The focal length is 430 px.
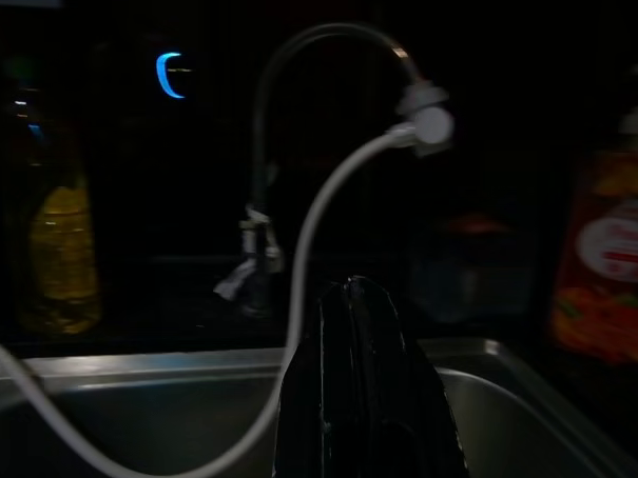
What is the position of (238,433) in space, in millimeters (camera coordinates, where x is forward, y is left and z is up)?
(432, 81, -196)

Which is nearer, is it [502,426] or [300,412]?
[300,412]

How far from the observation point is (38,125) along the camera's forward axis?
1.226ft

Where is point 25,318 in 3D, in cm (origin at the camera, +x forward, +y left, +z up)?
(43.1, 29.8, -8.1)

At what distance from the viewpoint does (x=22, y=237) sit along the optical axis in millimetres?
414

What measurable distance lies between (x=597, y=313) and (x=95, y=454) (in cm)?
47.4

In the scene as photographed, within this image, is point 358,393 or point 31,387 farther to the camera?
point 31,387

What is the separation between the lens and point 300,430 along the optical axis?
6.5 centimetres

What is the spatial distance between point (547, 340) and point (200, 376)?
0.357 meters

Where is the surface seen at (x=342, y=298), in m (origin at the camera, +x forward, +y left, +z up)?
(0.093, -0.005, -0.013)

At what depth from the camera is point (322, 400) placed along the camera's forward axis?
0.068m

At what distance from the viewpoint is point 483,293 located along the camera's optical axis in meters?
0.488

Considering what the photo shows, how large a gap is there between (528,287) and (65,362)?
1.619ft

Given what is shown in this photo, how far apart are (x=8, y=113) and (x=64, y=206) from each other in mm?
92

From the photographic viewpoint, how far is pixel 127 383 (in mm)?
408

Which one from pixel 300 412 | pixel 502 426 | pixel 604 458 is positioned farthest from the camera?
pixel 502 426

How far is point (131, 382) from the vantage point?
1.342 feet

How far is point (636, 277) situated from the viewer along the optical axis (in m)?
0.387

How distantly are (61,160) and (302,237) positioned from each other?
0.762ft

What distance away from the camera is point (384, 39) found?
36.4 cm

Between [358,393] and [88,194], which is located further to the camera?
[88,194]

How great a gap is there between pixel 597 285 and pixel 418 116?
236 mm

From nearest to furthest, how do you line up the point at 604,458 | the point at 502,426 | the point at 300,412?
the point at 300,412 < the point at 604,458 < the point at 502,426
